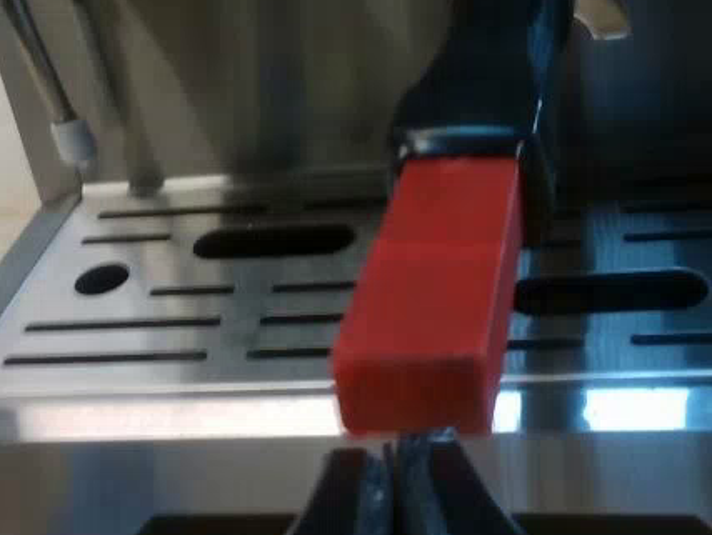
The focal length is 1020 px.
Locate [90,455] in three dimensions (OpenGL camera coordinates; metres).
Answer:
(-0.075, -0.054, -0.292)

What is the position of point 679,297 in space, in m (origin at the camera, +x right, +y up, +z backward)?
(0.092, -0.009, -0.289)

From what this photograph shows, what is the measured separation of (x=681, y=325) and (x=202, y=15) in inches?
7.43

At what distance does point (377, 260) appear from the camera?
14.8 centimetres

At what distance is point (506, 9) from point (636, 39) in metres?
0.136

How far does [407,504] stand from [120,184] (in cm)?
31.1

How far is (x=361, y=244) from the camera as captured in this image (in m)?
0.336

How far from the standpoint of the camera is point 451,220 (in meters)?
0.153

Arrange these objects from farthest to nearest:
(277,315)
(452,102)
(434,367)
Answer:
(277,315), (452,102), (434,367)

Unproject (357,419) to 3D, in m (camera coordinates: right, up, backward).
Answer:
(0.000, -0.021, -0.137)

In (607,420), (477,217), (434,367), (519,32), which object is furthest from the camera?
(607,420)

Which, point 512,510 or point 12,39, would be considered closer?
point 512,510

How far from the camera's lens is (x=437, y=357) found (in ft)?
0.427

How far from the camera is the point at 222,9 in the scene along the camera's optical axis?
34.7 centimetres

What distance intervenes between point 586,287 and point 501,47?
0.419 feet

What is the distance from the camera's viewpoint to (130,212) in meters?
0.379

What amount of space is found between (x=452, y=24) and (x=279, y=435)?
0.416ft

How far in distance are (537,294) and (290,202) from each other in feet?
0.341

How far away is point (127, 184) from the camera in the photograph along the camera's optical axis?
0.392 meters

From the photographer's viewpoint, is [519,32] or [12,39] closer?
[519,32]

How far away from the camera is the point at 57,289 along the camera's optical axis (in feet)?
1.133

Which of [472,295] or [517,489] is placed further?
[517,489]

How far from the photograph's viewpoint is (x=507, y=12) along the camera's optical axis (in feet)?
0.663
